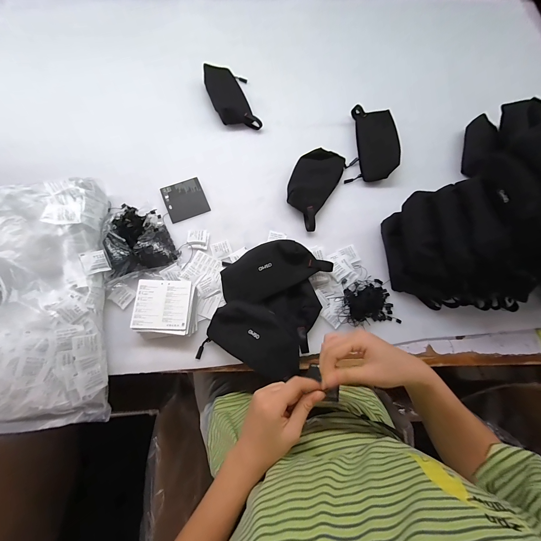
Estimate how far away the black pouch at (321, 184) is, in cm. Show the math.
Endpoints: (354, 159), (309, 232)
True size ≈ 19.5 cm
Size in pixels = √((354 - 309)² + (232 - 159)²) = 86 px
Focal length ≈ 250 px
Distance from the camera = focal length · true size / size in pixels = 250 · 19.5 / 86 = 56.7 cm
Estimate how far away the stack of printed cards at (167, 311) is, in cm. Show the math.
Endpoints: (132, 308), (196, 308)
True size ≈ 11.9 cm
Size in pixels = 196 - 132 = 64 px
Distance from the camera = focal length · true size / size in pixels = 250 · 11.9 / 64 = 46.5 cm
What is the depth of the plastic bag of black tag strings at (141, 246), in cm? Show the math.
Endpoints: (103, 245), (168, 231)
True size ≈ 13.2 cm
Size in pixels = √((168 - 103)² + (245 - 231)²) = 66 px
Distance from the camera = focal length · true size / size in pixels = 250 · 13.2 / 66 = 50.0 cm
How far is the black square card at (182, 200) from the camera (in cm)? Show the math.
Endpoints: (165, 206), (204, 192)
True size ≈ 9.3 cm
Size in pixels = √((204 - 165)² + (206 - 192)²) = 41 px
Distance from the camera = focal length · true size / size in pixels = 250 · 9.3 / 41 = 56.7 cm
